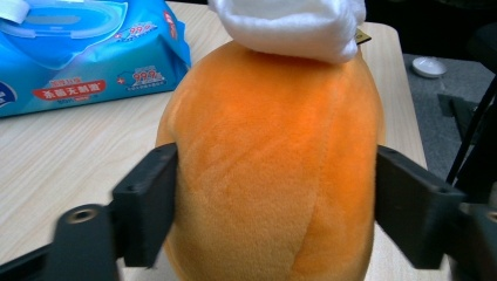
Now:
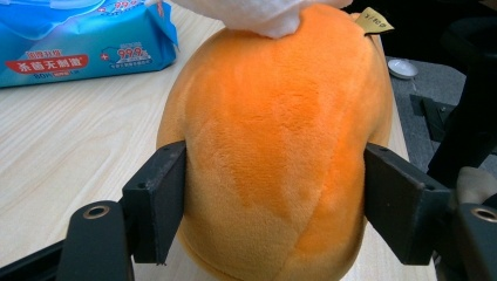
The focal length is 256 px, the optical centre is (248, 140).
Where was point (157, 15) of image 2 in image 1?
[170, 38]
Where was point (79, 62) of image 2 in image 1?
[97, 87]
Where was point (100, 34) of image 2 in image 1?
[116, 60]
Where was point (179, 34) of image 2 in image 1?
[193, 51]
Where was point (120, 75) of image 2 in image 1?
[136, 96]
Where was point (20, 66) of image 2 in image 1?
[45, 93]
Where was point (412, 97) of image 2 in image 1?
[440, 97]
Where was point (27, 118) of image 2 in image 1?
[51, 143]
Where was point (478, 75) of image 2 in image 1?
out of view
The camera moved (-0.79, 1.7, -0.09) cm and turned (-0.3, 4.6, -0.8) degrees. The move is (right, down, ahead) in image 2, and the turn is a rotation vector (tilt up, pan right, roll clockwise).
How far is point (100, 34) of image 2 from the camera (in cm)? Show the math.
Match in image 1: (116, 60)
Lens distortion: small
With the camera's turn undone = (116, 60) rotated by (0.3, -4.6, 0.8) degrees = (90, 53)
Shift in y = 53 - 34 = 19 px
Pixels from centre = 53 - 140 = -87 px
Depth = (focal length * move down - pixels from centre * move ahead) / shift = (256 * 1.7 - (-87) * (-0.09)) / 19 = (435.2 - 7.83) / 19 = 427.37 / 19 = 22.5 cm
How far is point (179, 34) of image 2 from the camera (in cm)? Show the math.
Match in image 1: (193, 51)
Lens distortion: small
With the camera's turn undone = (193, 51) rotated by (0.3, -4.6, 0.8) degrees = (172, 47)
Shift in y = 47 - 34 = 13 px
Pixels from centre = 47 - 140 = -93 px
Depth = (focal length * move down - pixels from centre * move ahead) / shift = (256 * 1.7 - (-93) * (-0.09)) / 13 = (435.2 - 8.37) / 13 = 426.83 / 13 = 32.8 cm
